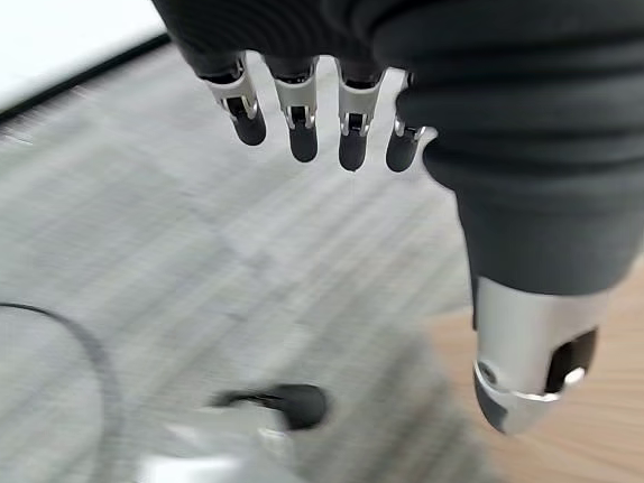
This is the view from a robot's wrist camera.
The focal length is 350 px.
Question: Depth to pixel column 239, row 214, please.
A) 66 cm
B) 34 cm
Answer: A

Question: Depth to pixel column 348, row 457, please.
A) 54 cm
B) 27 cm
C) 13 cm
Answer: A

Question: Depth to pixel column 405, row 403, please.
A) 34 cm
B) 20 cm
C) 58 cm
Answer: C

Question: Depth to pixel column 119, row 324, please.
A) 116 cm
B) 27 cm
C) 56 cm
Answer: C

